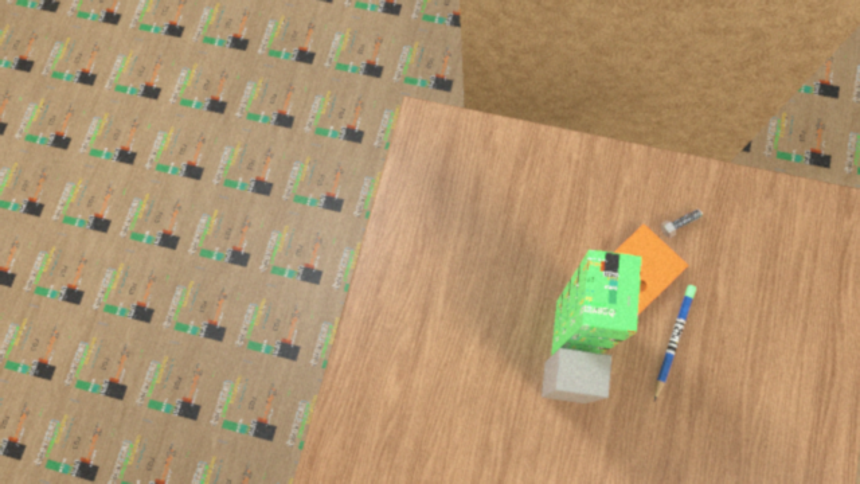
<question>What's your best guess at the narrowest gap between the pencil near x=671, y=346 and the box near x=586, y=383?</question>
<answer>67 mm.</answer>
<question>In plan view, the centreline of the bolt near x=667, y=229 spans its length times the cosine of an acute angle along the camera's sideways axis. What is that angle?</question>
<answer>27°.</answer>
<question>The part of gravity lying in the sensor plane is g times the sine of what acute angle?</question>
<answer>15°.</answer>
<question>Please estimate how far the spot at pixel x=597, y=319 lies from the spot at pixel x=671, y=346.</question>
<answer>239 mm.</answer>
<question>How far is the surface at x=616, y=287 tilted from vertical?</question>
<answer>90°.</answer>
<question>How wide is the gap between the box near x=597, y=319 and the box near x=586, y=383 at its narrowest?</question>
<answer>7 mm.</answer>
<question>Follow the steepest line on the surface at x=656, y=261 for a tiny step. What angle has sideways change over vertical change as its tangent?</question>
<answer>90°.</answer>
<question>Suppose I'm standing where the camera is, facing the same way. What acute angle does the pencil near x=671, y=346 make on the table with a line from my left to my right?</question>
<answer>68°.</answer>
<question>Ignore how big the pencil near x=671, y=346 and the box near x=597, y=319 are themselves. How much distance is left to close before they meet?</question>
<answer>68 mm.</answer>
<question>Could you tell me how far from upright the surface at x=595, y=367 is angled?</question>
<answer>90°.</answer>
